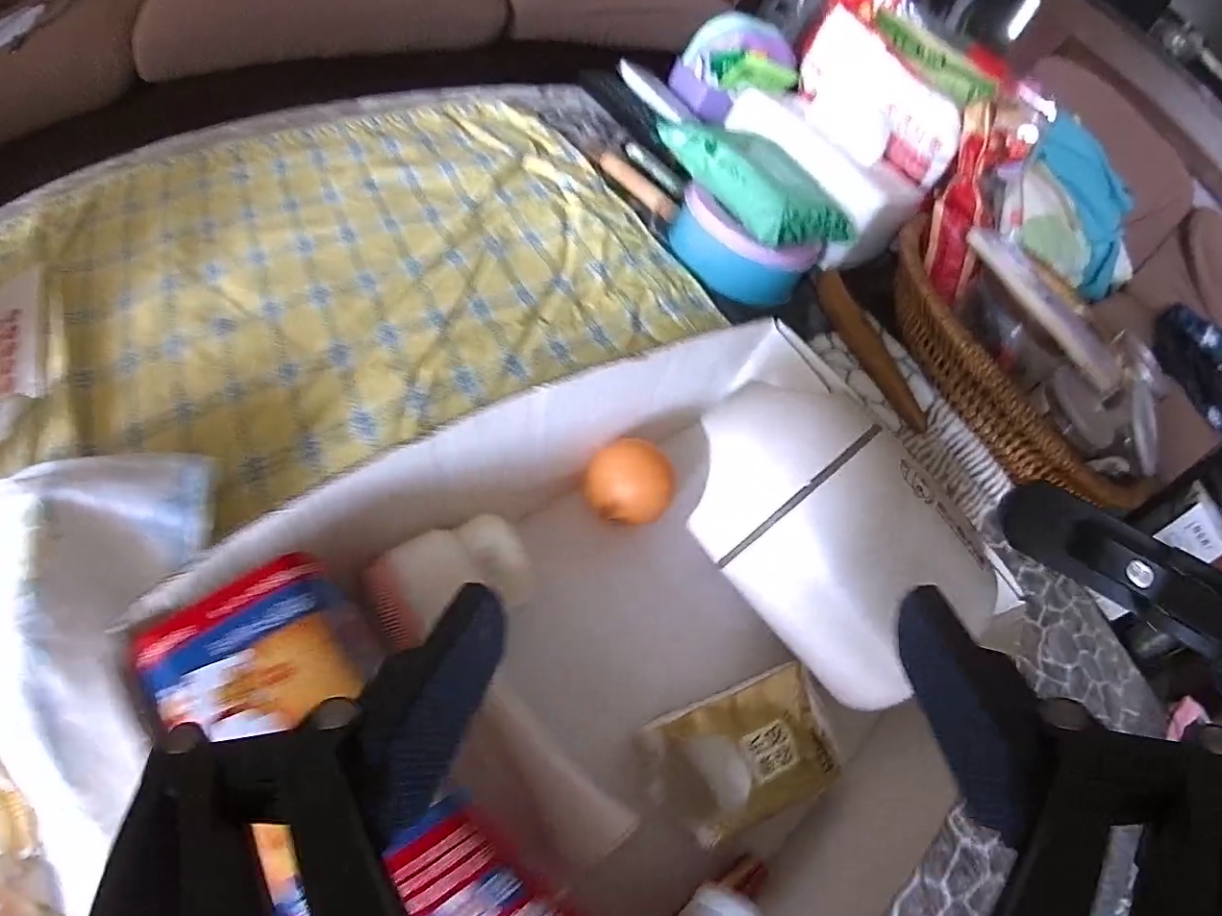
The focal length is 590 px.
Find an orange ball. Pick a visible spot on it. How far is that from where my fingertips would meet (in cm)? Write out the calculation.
Where the fingertips would meet: pixel (697, 591), depth: about 13.1 cm
Orange ball: pixel (631, 479), depth: about 25.2 cm
Forward = object depth - fingertip depth = 25.2 - 13.1 = 12.1 cm
Right of the fingertips: about -2.8 cm
Down from the fingertips: about -1.7 cm
Distance = sqrt(forward^2 + right^2 + down^2) = sqrt(12.1^2 + (-2.8)^2 + (-1.7)^2) = 12.5 cm
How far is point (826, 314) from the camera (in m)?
0.45
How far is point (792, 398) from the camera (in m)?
0.23
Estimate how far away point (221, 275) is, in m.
0.24
